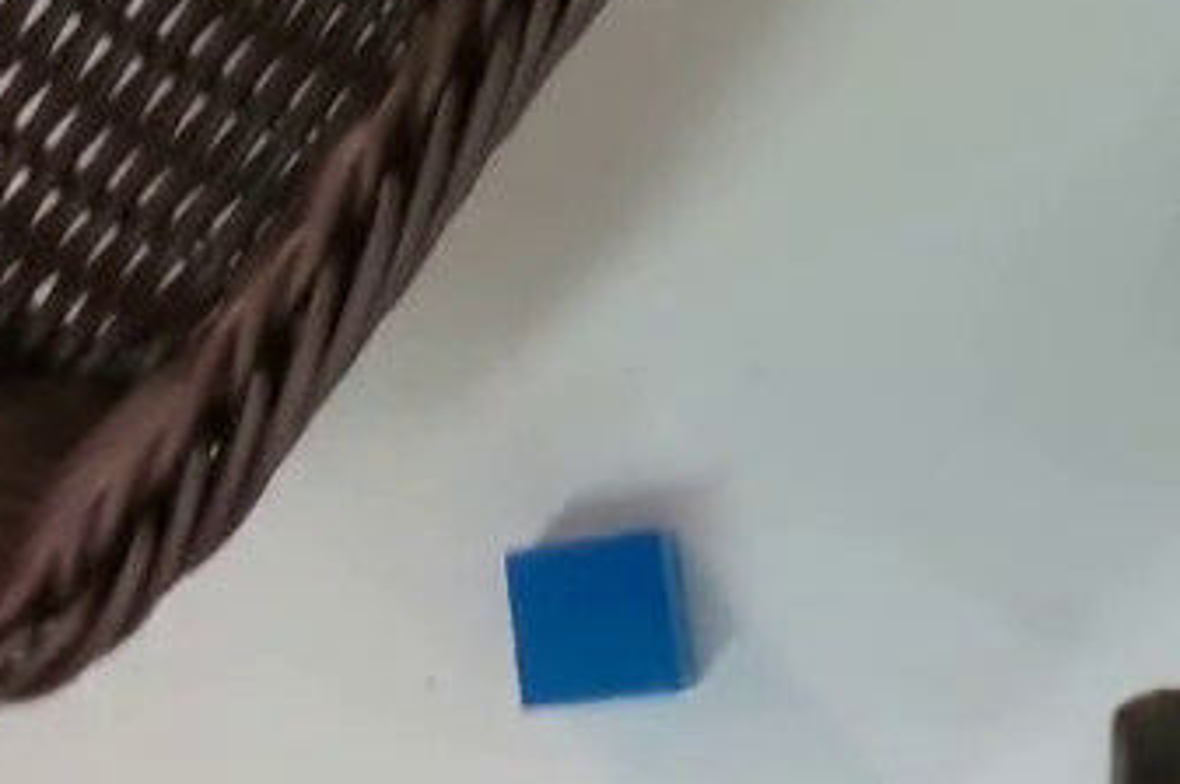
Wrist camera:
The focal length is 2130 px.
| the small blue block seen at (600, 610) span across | 3.1 cm. |
